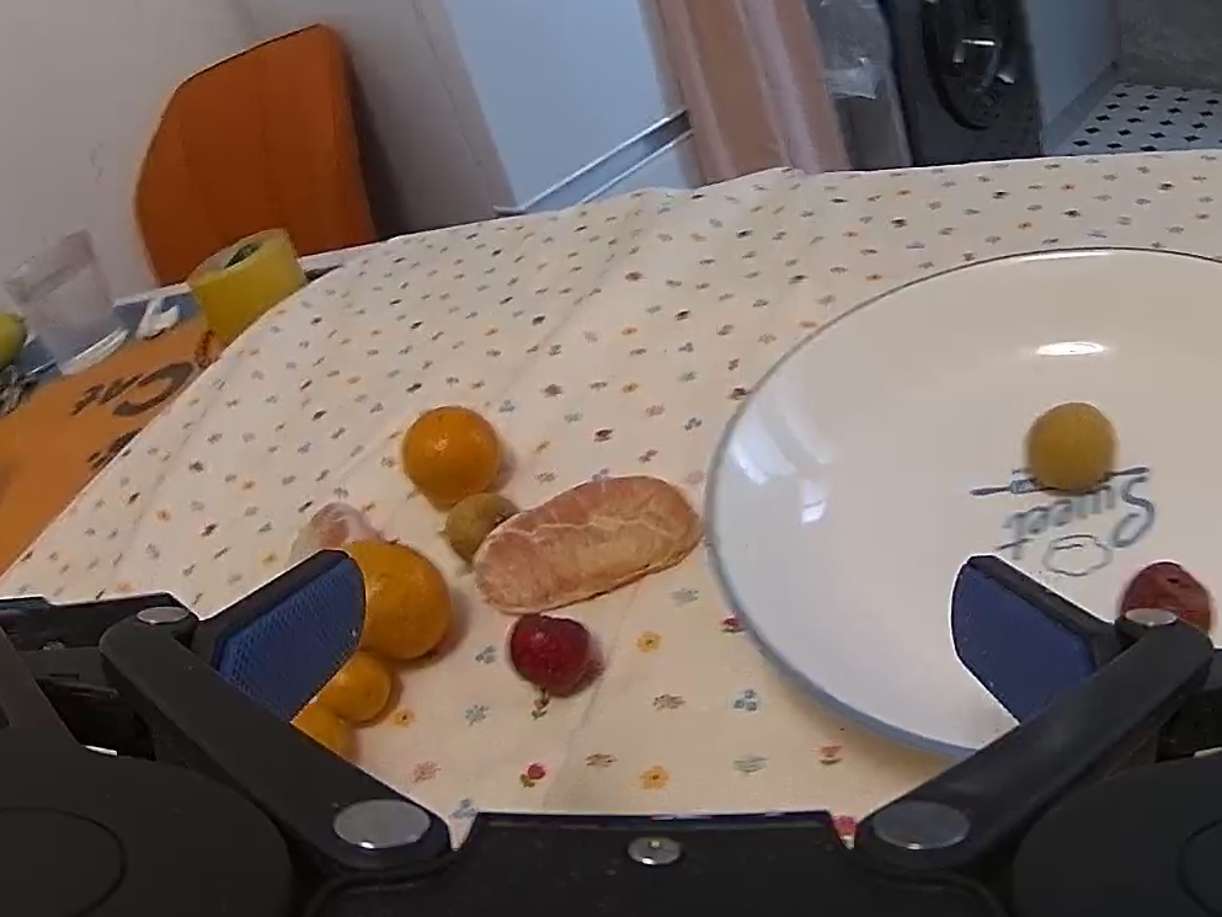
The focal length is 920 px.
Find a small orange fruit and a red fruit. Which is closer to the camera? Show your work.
Small orange fruit: pixel (453, 452), depth ≈ 33.7 cm
Red fruit: pixel (555, 652), depth ≈ 24.5 cm
Comparison: 24.5 < 33.7
Answer: red fruit
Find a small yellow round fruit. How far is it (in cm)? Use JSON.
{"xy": [1068, 447], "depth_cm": 24.5}
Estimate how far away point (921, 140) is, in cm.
168.1
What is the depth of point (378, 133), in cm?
119.1
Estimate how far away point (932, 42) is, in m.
1.650
